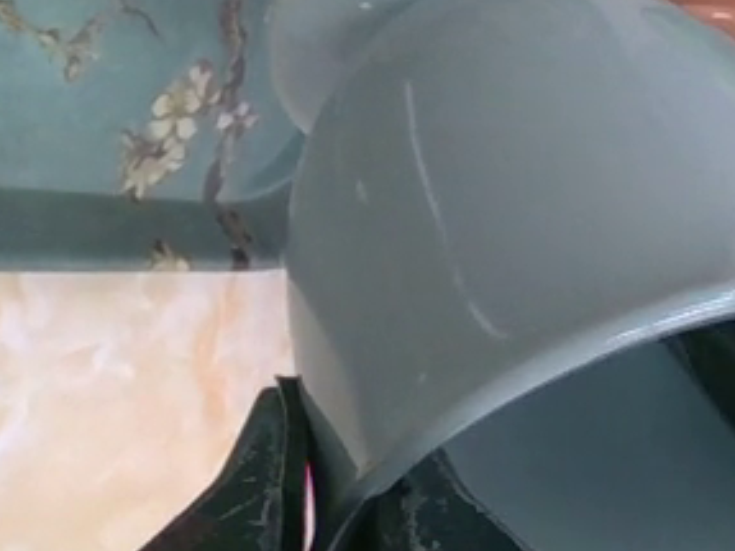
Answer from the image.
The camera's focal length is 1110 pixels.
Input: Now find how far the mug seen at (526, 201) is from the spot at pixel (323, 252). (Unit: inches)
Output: 1.1 inches
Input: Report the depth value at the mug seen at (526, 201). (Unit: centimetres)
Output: 11.2 centimetres
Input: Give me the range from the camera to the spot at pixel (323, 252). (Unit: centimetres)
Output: 12.9 centimetres
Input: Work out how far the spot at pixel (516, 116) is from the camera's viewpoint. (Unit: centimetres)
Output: 12.0 centimetres
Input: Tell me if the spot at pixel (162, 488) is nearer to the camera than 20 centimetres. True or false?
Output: false
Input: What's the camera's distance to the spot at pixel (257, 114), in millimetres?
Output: 262 millimetres
